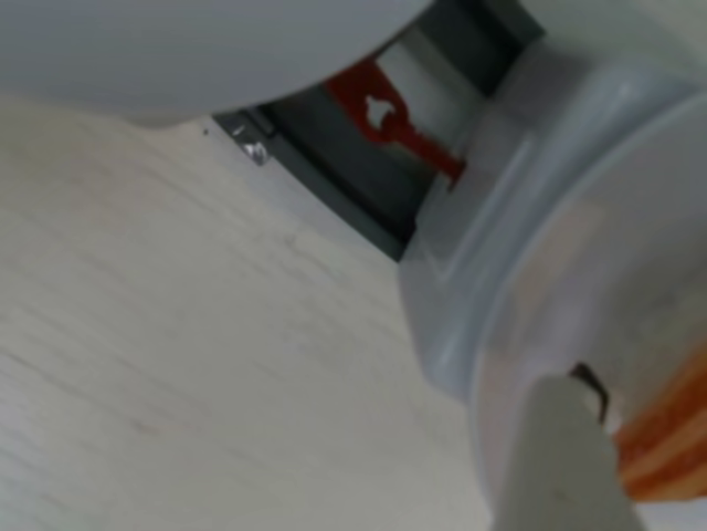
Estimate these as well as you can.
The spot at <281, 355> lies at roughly 23.7 cm from the camera.
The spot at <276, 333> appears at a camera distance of 23.4 cm.
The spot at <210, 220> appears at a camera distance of 21.3 cm.
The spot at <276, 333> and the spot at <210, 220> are 4.4 cm apart.
